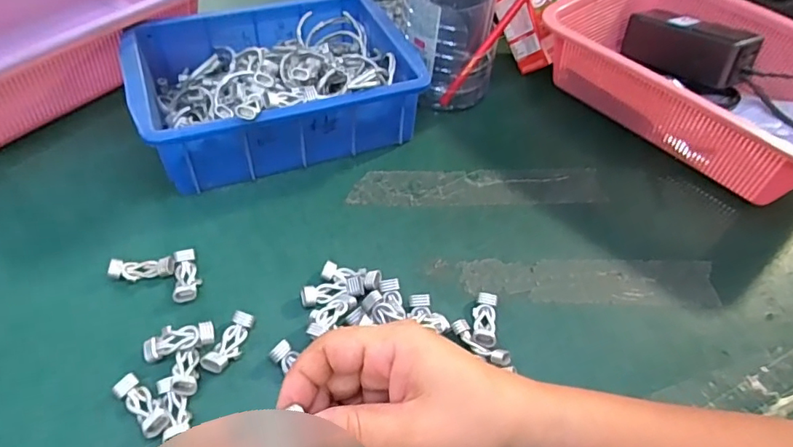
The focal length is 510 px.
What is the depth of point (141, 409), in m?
0.307
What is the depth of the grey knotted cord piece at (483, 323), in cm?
36.4
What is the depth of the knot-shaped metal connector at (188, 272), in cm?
37.7
